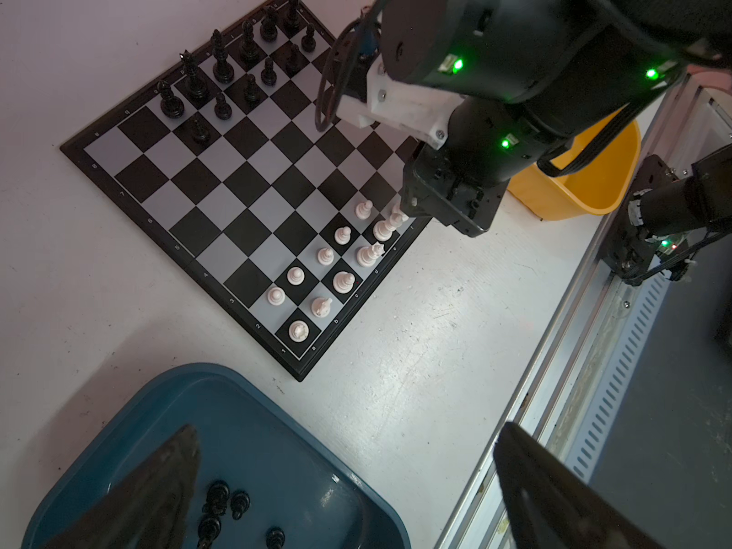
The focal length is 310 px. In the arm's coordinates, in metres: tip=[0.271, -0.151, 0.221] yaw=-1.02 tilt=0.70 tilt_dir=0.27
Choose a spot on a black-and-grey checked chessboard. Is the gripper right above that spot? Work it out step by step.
Black-and-grey checked chessboard: at (240, 202)
Spot straight below the gripper: (292, 374)
Error right in the image ≈ -0.053 m
Error up in the image ≈ 0.149 m
Image right, in the arm's axes = (cos(yaw), sin(yaw)) = (cos(-1.02), sin(-1.02)) = (0.523, -0.852)
Image up, in the arm's axes = (-sin(yaw), cos(yaw)) = (0.852, 0.523)
Move = error right * image right + error up * image up = -0.053 * (0.523, -0.852) + 0.149 * (0.852, 0.523) = (0.099, 0.123) m
Goal = tip + move = (0.271, -0.151) + (0.099, 0.123) = (0.370, -0.028) m
Distance to move = sqrt(0.099^2 + 0.123^2) = 0.158 m
Lined up (within 0.02 m)? 0.158 >= 0.02, so no
